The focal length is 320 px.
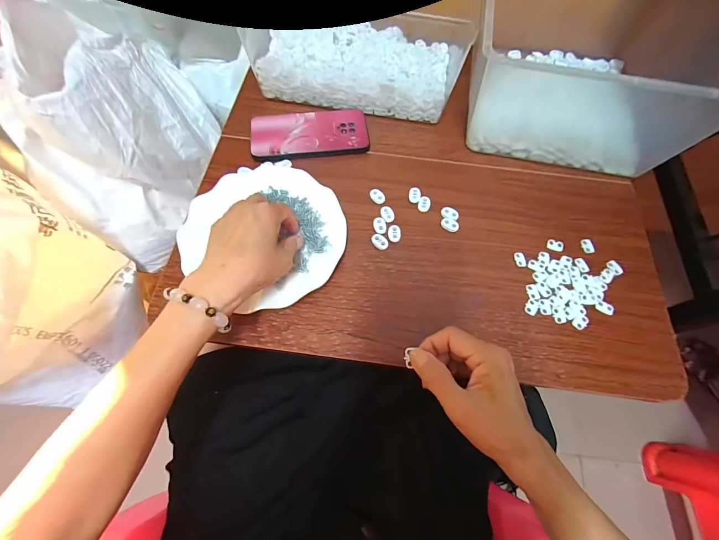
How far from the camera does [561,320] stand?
0.361 meters

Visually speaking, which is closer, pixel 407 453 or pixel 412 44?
pixel 407 453

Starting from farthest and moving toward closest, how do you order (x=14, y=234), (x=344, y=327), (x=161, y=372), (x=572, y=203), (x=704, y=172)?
(x=704, y=172)
(x=14, y=234)
(x=572, y=203)
(x=344, y=327)
(x=161, y=372)

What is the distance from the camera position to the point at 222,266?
277 mm

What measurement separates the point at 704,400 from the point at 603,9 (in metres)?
0.884

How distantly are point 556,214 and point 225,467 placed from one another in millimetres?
516

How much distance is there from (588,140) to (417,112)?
0.770ft

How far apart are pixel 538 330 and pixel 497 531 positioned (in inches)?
10.39

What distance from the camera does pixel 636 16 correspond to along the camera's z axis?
48.2cm

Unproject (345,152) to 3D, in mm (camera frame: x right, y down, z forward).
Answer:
(-19, -166, 455)

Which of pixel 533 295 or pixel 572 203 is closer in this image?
pixel 533 295

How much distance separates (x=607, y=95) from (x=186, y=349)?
22.62 inches

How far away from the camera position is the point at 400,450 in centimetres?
43.4

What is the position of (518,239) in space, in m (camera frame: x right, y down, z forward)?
(0.199, -0.038, 0.405)

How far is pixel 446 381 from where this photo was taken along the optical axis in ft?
0.878

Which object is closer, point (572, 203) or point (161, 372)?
point (161, 372)

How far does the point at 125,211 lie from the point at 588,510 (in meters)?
0.843

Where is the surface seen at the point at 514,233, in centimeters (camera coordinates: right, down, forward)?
(19.6, -4.6, 40.7)

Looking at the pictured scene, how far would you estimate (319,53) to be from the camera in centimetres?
50.2

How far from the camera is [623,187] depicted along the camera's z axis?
1.445ft

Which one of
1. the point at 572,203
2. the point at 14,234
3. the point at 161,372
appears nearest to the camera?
the point at 161,372

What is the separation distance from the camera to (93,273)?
651 millimetres

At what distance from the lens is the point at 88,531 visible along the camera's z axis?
0.218m
